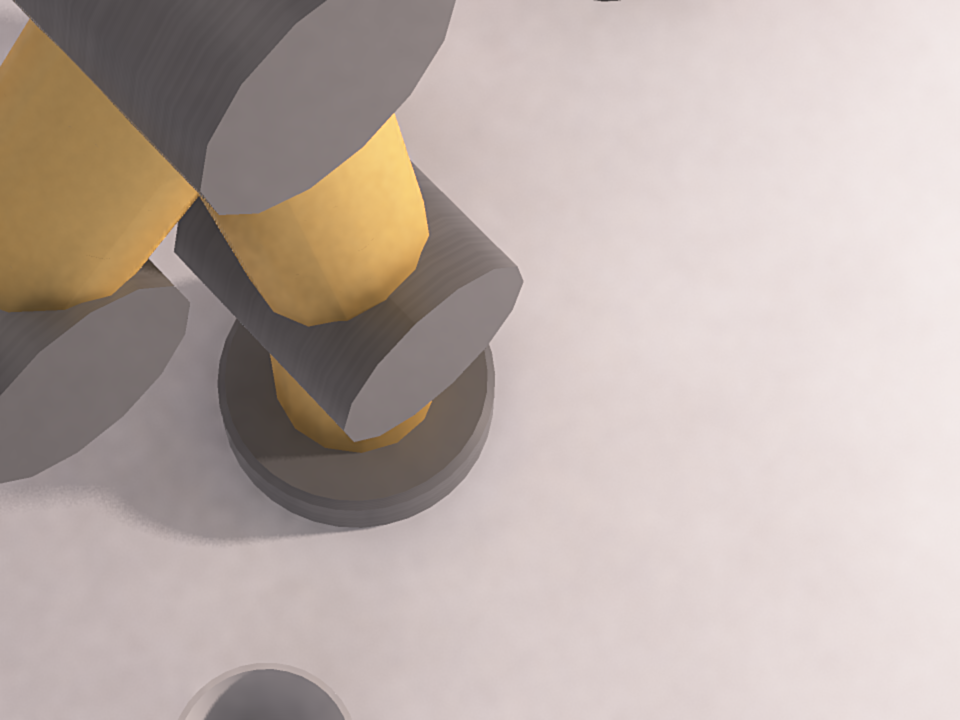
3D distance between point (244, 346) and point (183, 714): 21.2 cm
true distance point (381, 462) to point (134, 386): 22.5 cm
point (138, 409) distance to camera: 115.1 cm
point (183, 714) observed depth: 99.8 cm
